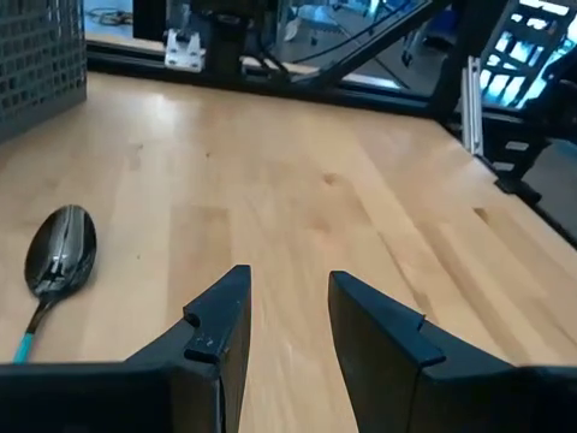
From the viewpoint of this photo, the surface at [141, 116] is 43.7 cm away.
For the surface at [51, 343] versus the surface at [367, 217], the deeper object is the surface at [367, 217].
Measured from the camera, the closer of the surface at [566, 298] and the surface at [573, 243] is the surface at [566, 298].
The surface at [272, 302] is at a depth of 27.1 cm.
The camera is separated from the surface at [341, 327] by 9.3 cm.
